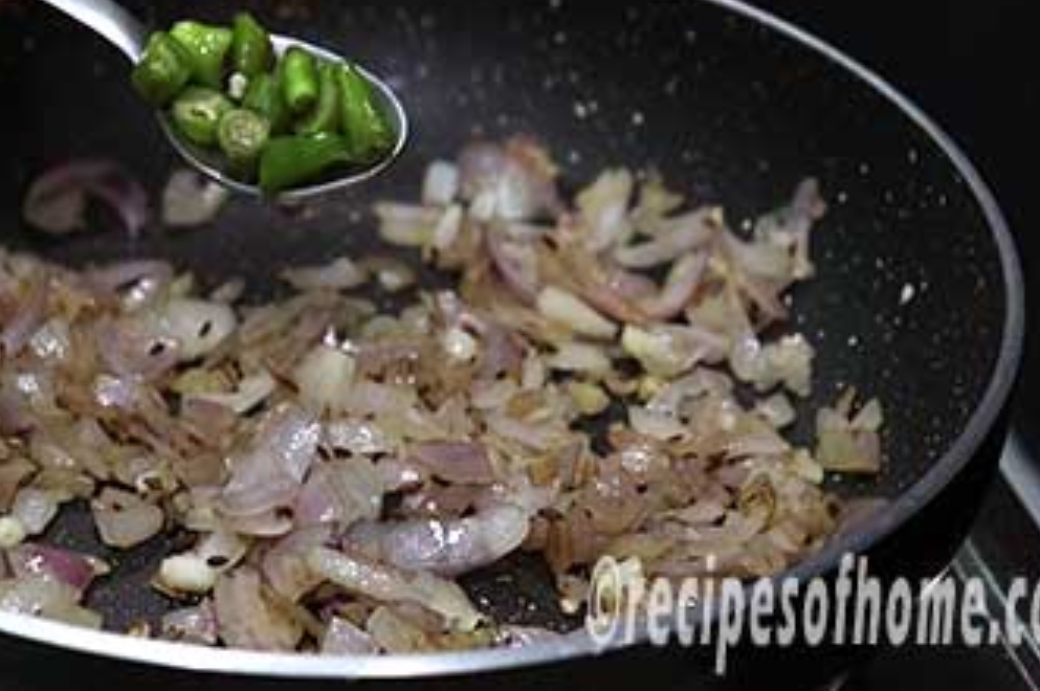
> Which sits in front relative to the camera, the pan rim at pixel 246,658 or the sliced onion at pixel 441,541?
The pan rim
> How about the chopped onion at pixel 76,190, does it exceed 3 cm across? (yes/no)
No
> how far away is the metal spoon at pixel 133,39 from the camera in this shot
~62.5 cm
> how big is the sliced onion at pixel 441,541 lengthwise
~3.0 cm
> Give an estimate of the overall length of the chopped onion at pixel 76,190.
~2.4 cm
